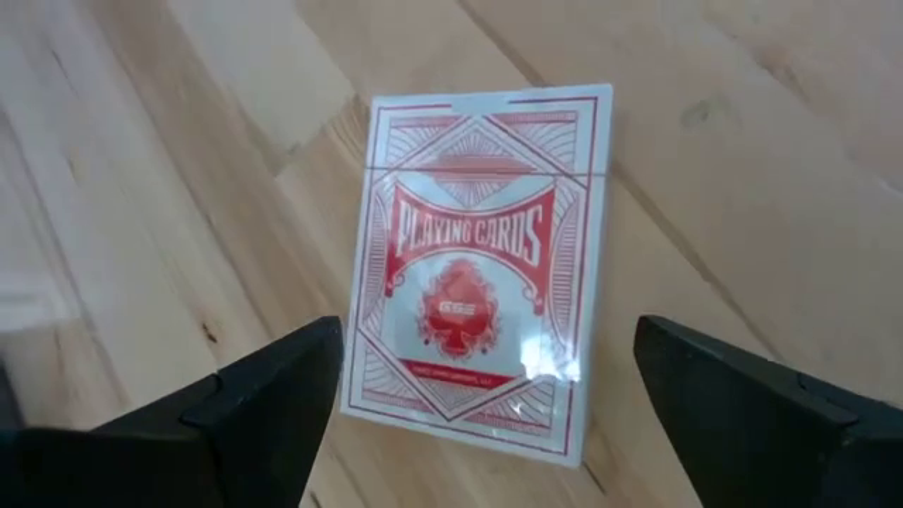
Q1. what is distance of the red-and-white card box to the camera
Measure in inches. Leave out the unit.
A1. 4.6

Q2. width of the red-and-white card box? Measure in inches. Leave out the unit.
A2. 2.6

